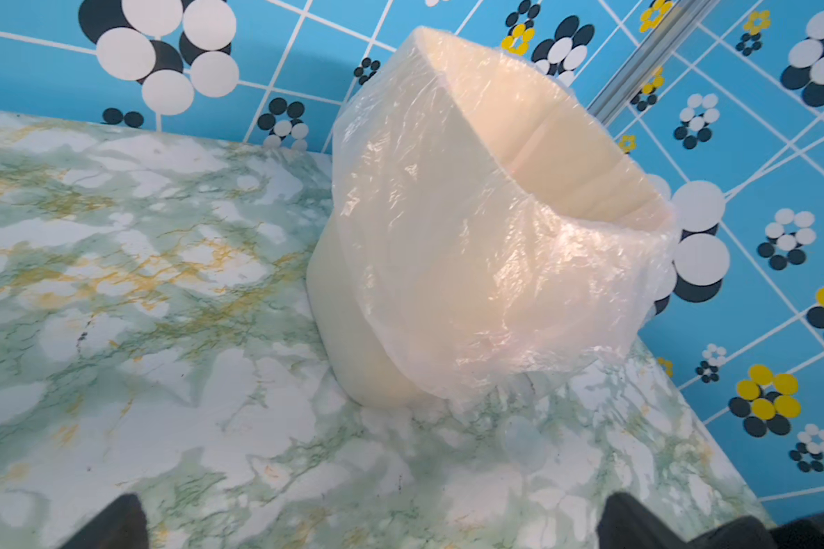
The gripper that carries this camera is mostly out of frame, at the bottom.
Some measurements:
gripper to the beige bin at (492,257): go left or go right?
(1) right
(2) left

1

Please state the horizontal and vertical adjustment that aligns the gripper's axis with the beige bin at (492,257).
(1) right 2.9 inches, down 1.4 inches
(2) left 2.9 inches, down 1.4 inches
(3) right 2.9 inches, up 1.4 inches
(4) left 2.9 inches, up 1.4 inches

1

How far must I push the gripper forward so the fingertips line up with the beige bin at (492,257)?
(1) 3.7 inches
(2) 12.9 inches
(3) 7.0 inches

3

